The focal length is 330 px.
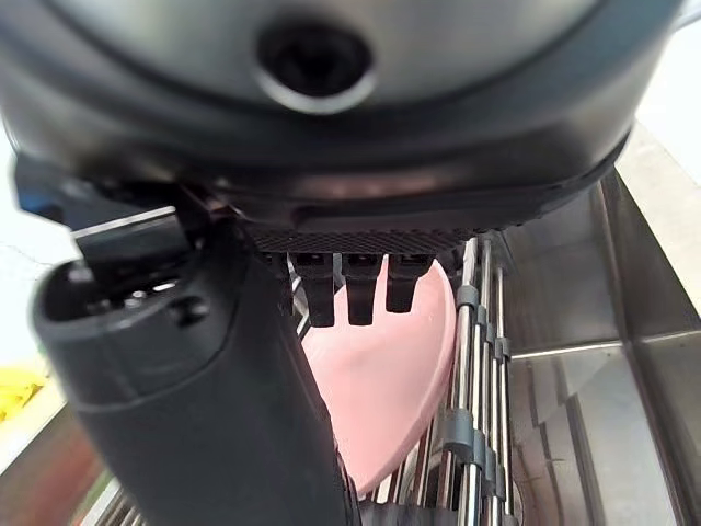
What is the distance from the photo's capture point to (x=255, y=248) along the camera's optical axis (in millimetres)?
71

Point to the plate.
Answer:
(385, 378)

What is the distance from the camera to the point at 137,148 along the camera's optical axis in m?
0.049

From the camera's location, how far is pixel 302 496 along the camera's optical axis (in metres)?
0.072

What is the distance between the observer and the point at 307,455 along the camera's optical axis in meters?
0.072

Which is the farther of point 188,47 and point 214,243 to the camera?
point 214,243

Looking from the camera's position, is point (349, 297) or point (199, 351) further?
point (349, 297)

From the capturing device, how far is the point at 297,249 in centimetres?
9.3

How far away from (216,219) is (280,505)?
0.197 ft

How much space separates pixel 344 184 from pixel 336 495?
0.075 metres

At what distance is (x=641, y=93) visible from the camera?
0.051m

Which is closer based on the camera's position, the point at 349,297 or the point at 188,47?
the point at 188,47

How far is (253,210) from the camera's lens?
0.212ft

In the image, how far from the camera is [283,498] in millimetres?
68

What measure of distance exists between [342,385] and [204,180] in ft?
0.836

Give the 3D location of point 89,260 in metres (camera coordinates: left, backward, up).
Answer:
(0.042, -0.053, 0.002)

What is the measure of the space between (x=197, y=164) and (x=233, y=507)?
63 mm

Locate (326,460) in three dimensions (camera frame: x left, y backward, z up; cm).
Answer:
(0.5, -7.9, -4.5)
